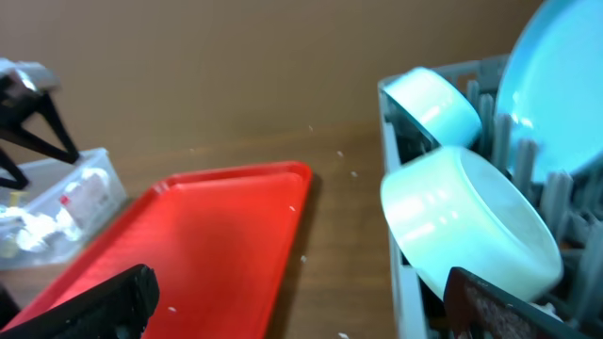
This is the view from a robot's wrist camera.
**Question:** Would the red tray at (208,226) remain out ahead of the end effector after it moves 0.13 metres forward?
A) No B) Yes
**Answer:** B

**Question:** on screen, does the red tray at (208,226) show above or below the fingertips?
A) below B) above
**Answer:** B

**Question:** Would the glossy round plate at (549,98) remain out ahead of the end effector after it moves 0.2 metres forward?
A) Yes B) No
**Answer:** A

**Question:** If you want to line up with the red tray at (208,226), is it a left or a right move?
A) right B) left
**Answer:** B

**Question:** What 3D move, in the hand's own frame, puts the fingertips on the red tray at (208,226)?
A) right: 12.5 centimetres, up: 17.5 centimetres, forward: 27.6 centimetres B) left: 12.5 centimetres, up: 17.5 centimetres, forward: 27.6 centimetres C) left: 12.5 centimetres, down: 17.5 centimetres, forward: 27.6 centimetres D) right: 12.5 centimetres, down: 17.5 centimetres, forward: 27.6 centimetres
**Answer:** C

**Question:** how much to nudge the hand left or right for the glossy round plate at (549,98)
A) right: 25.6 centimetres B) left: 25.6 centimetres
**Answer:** A

